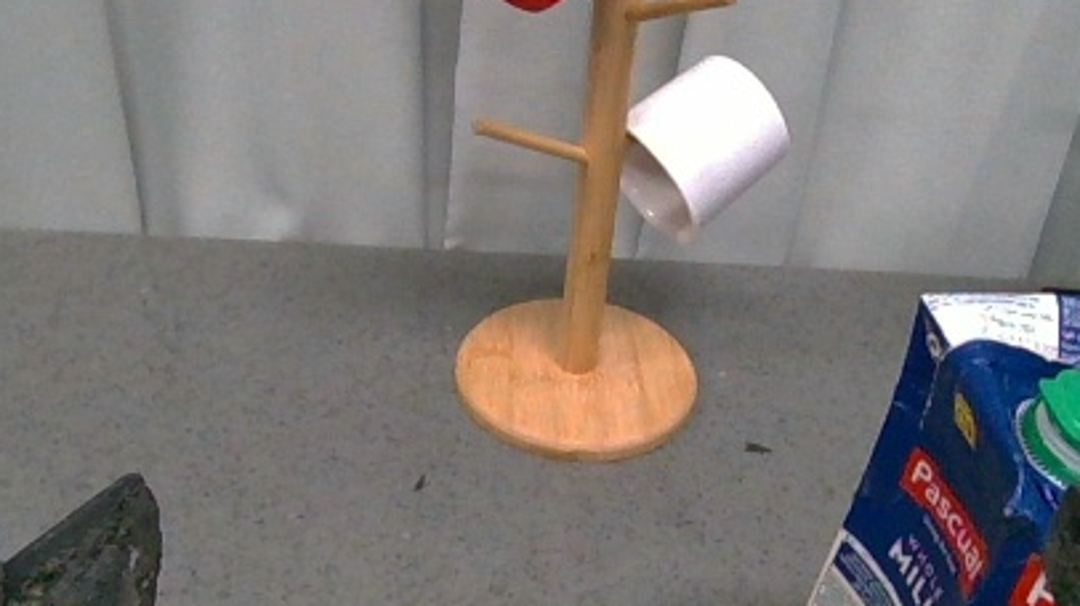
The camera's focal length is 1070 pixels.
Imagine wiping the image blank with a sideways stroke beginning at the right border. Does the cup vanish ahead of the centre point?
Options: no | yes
yes

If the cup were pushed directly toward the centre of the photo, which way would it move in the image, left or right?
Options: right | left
left

